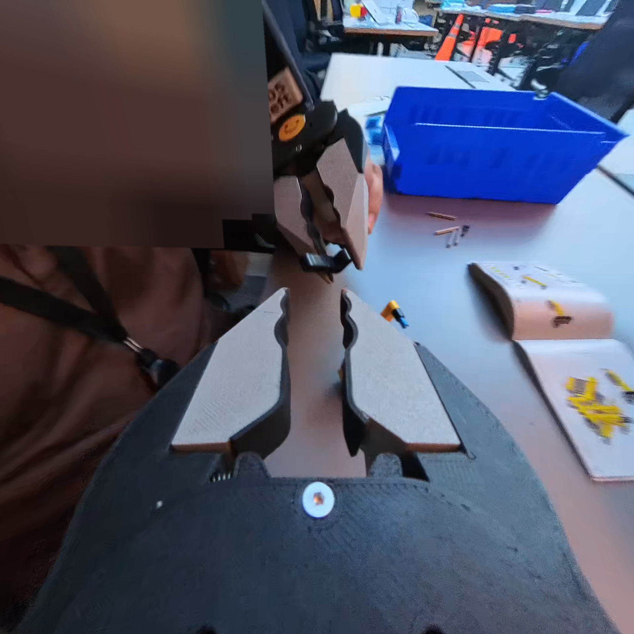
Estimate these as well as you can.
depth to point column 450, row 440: 6 cm
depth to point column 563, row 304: 26 cm
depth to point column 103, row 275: 24 cm
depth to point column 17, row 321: 18 cm
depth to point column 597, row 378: 24 cm
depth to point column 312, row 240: 17 cm
